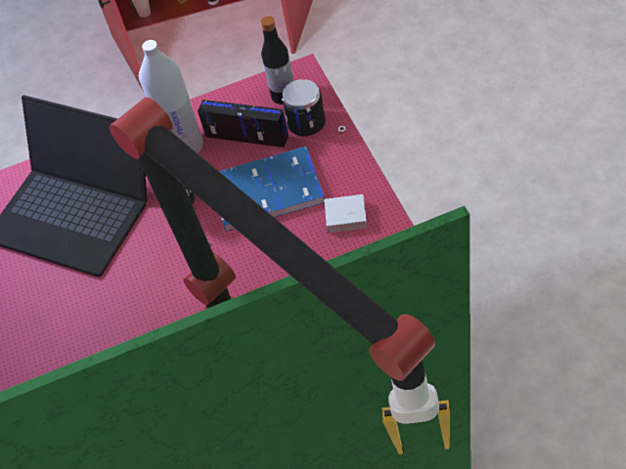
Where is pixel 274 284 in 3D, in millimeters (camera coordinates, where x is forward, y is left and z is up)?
(1658, 64, -83)

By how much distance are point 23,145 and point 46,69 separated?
0.381 meters

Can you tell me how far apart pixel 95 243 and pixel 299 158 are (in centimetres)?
47.8

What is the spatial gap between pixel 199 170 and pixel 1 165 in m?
2.266

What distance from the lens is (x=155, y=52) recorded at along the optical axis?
2.047 meters

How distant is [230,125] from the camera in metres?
2.239

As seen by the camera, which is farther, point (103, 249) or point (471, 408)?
point (471, 408)

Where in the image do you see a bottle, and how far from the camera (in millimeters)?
(169, 94), 2106 millimeters

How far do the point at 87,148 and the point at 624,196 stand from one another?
1763 millimetres

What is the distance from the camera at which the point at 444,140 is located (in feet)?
11.103

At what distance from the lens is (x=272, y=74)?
2.255 metres

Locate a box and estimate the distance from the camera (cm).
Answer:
(345,213), 208.7 cm

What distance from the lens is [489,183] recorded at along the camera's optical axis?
3.253 meters

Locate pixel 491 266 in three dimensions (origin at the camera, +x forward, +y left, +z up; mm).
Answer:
(3065, -546, -97)

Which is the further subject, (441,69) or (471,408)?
(441,69)

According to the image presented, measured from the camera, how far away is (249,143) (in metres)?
2.272

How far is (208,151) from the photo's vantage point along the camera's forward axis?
2273 mm

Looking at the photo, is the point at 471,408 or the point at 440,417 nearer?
the point at 440,417

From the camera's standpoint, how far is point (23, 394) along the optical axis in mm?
1600
